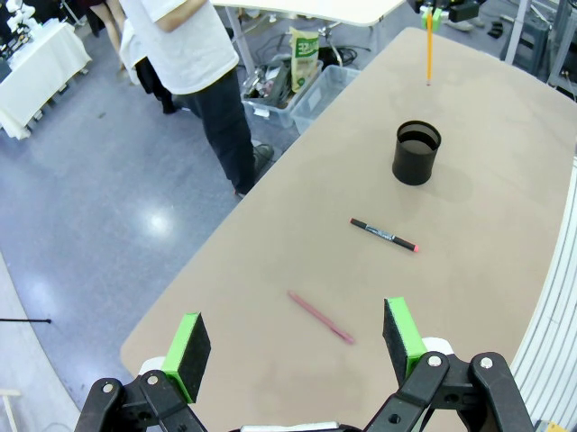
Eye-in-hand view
How far off is the black pen located at 385,234 from whoever took this picture?
A. 0.312m B. 0.569m
Answer: B.
Which one's further back, the surface at 45,314 or the reddish pencil located at 320,317?
A. the reddish pencil located at 320,317 B. the surface at 45,314
Answer: B.
Camera distance of the surface at 73,400?
A. 2.817m B. 1.391m
Answer: B.
the camera and the holder located at 416,153 less than 0.4m apart?
A. Yes B. No
Answer: B.
Can you tell me which is farther away, the surface at 535,80 or the surface at 42,412?
A. the surface at 42,412 B. the surface at 535,80
Answer: A.
If I'm looking through this camera, how far away is the surface at 428,313?
A. 0.898m B. 0.498m
Answer: B.
Looking at this photo, what's the depth of the surface at 489,215?
A. 0.319m B. 0.554m
Answer: B.
